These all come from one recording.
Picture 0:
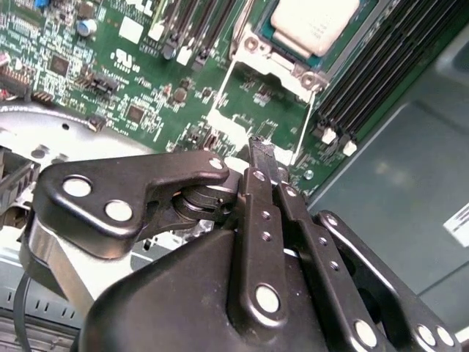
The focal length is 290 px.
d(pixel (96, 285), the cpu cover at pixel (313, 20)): 0.182 m
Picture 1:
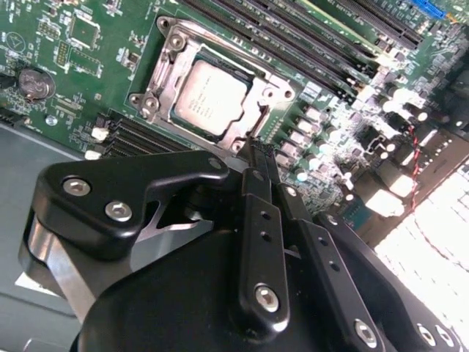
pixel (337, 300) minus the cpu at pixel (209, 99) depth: -0.129 m
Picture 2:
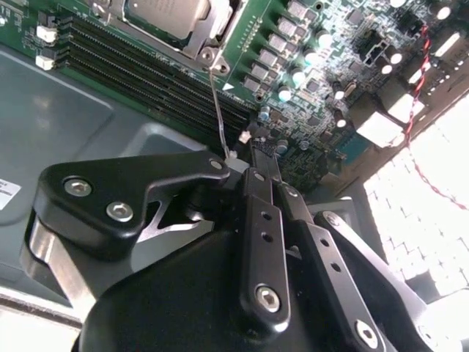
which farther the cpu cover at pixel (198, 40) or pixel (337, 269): the cpu cover at pixel (198, 40)
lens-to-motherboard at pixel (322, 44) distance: 0.171 m
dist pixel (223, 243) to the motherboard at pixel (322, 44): 0.142 m
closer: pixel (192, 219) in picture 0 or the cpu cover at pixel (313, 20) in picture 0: pixel (192, 219) in picture 0
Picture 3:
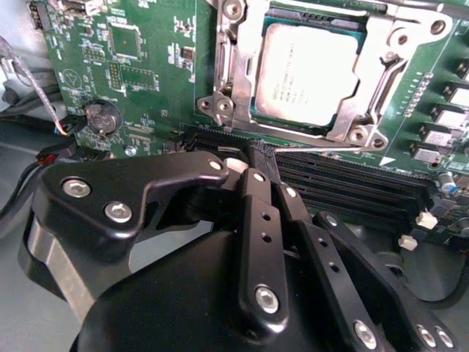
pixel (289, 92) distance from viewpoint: 0.136 m
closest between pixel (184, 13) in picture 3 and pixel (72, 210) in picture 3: pixel (72, 210) in picture 3
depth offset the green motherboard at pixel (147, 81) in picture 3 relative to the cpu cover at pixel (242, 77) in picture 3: 0.023 m
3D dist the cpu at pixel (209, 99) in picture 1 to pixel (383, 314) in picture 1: 0.159 m
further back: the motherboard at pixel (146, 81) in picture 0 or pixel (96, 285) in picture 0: the motherboard at pixel (146, 81) in picture 0
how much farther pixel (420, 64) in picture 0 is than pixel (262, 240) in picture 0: 0.117 m
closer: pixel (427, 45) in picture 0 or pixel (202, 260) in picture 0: pixel (202, 260) in picture 0
